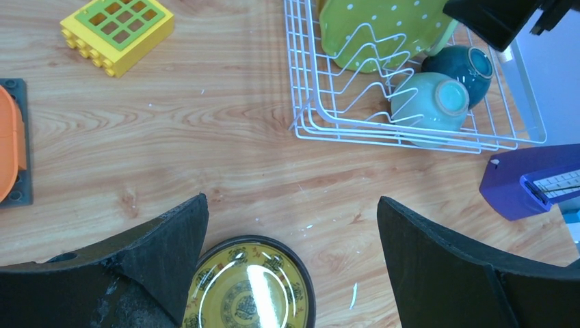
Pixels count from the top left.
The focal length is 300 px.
What distance is the dish rack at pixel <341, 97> from the robot's fingertips, in cm? Round it. around 34 cm
Is the green dotted plate at pixel <414, 17> still farther away than 10 cm along the line the tool tip is pointing? yep
lateral delta fingertips to the green dotted plate at pixel <414, 17>
(in cm) Round it. 17 cm right
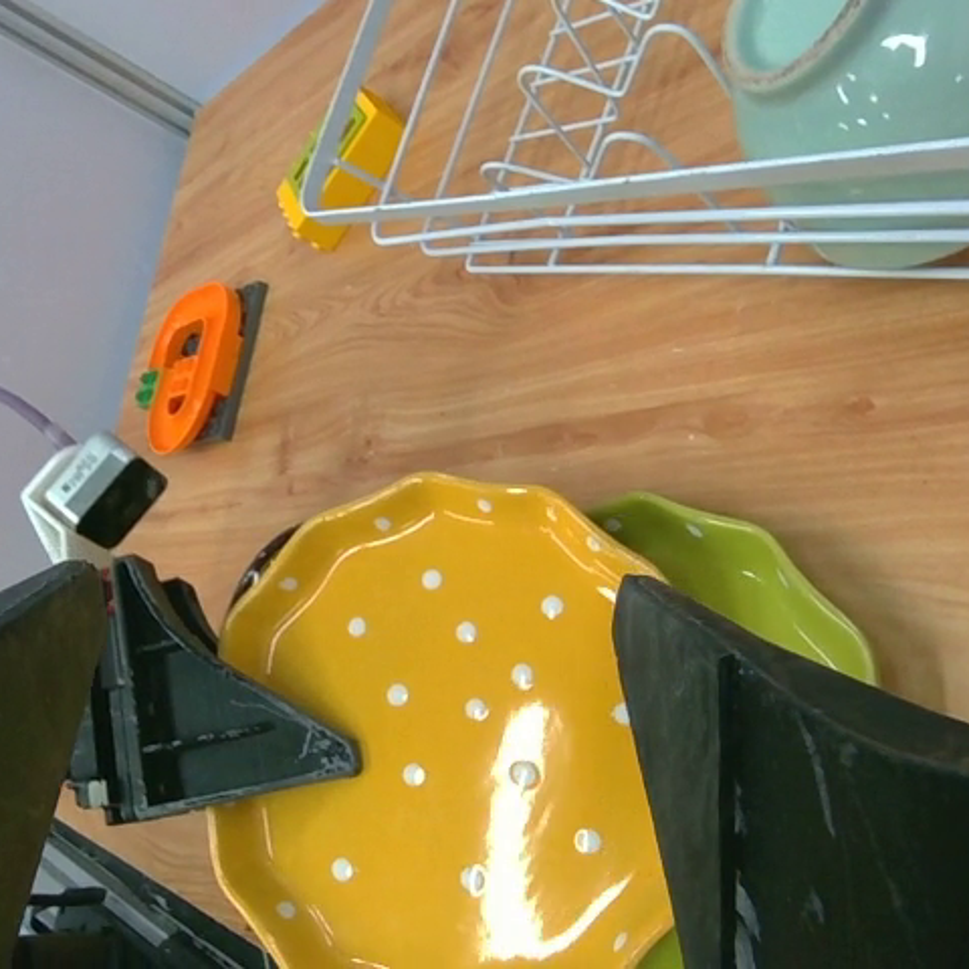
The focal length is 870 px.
What distance is the orange white-dotted plate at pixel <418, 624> from the robot's fingertips, in cm? Round it. around 18 cm
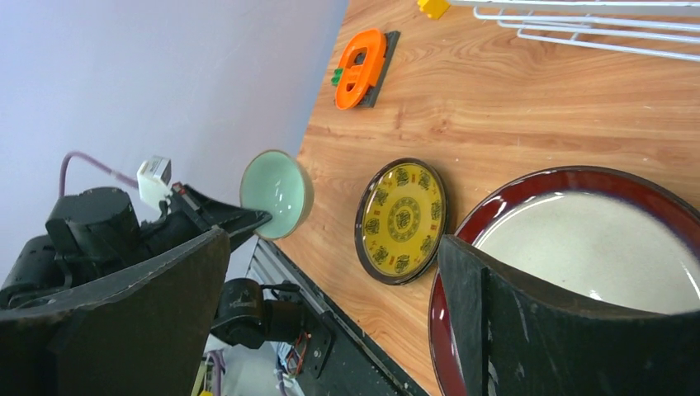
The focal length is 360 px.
What distance is the small black yellow-patterned plate at pixel <402, 210> from the robot's fingertips, in cm? Round it. around 30 cm
